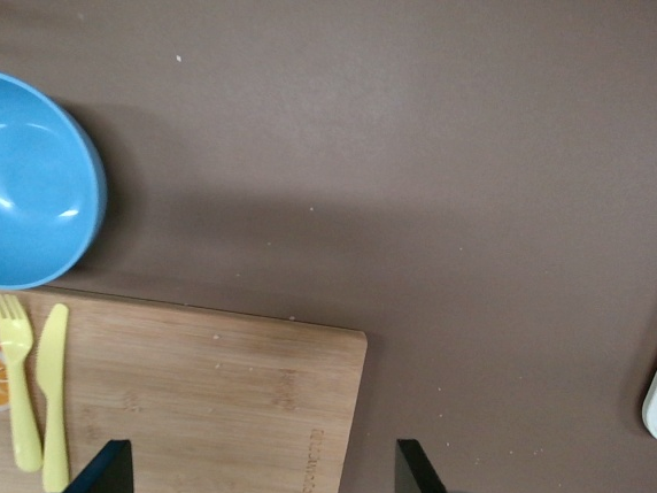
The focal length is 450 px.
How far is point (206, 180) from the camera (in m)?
0.323
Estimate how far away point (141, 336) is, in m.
0.343
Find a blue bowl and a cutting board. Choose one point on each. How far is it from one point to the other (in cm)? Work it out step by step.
Blue bowl: at (15, 180), depth ≈ 31.6 cm
Cutting board: at (234, 405), depth ≈ 35.7 cm
Gap in the image plane ≈ 22.9 cm
Depth gap = 35.7 − 31.6 = 4.1 cm
Straight-line distance = √(gap in the image plane² + depth gap²) = √(22.9² + 4.1²) = 23.3 cm
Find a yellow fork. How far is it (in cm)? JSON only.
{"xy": [12, 322], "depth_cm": 33.7}
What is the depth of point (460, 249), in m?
0.333
